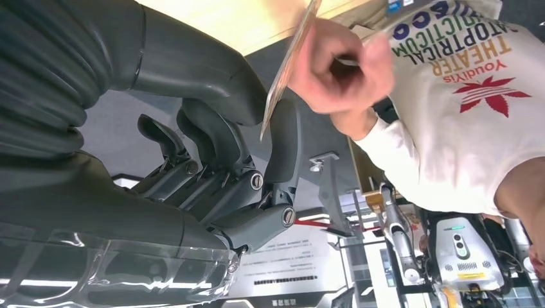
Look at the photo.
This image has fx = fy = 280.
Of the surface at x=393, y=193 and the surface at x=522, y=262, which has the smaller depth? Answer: The surface at x=522, y=262
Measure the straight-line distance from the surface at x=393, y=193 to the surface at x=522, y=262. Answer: 2.5 ft
